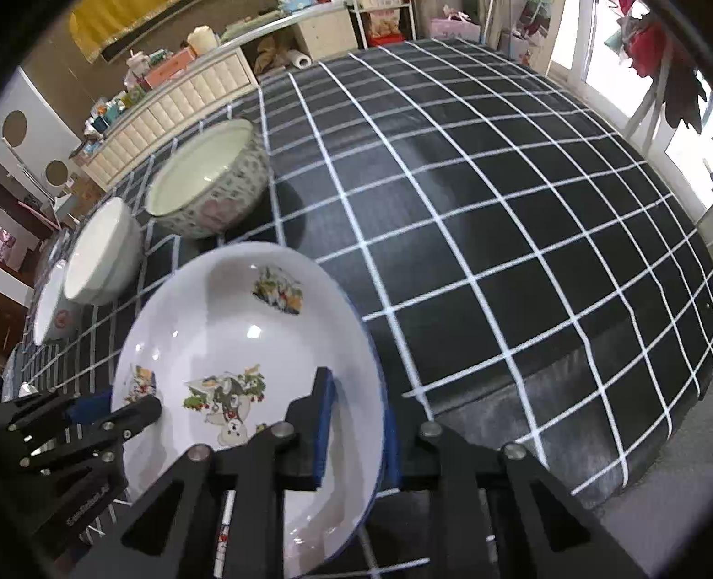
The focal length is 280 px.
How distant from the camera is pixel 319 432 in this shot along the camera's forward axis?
79mm

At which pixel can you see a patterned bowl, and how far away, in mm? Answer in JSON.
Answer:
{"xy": [207, 185], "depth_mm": 154}

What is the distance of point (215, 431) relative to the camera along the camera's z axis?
0.449ft

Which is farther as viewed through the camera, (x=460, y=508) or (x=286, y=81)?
(x=286, y=81)

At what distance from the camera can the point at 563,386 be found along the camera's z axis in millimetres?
118

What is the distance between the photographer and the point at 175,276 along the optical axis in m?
0.159

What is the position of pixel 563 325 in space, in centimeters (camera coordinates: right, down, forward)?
(12.2, 2.0, 13.1)

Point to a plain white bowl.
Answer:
[102, 254]

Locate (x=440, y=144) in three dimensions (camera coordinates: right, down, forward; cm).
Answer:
(7.1, -12.3, 20.7)

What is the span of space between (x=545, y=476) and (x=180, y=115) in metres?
1.755

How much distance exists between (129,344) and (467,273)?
0.753 ft

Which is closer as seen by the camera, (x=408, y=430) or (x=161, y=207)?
(x=408, y=430)

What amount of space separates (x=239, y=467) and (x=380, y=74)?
405 mm

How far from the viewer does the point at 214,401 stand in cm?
14.5

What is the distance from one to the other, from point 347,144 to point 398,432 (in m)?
0.230

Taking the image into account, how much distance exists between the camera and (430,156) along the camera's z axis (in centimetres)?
20.2

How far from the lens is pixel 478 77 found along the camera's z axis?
0.830ft

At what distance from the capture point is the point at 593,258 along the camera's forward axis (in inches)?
5.58

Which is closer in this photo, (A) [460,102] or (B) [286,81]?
(A) [460,102]
